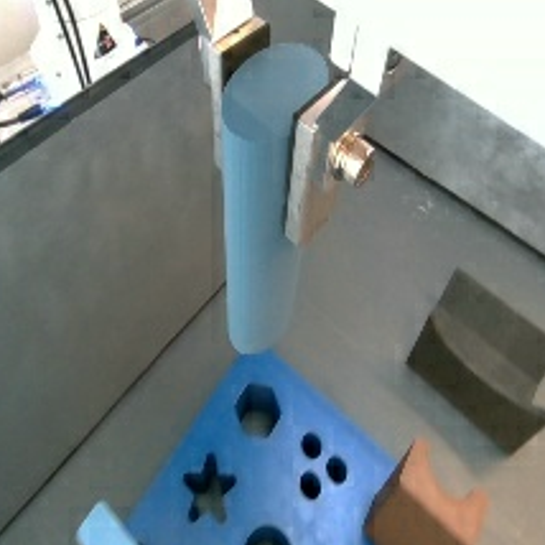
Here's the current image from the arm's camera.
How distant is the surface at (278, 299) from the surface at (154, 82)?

35.1 centimetres

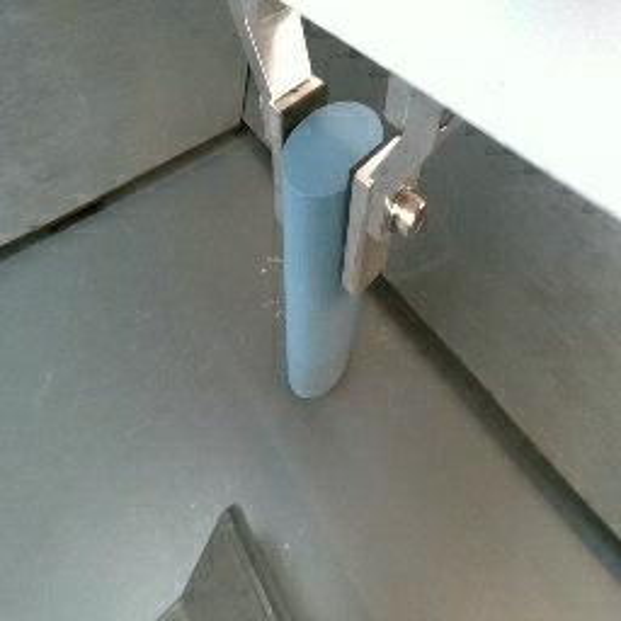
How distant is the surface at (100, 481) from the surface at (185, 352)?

6.2 centimetres

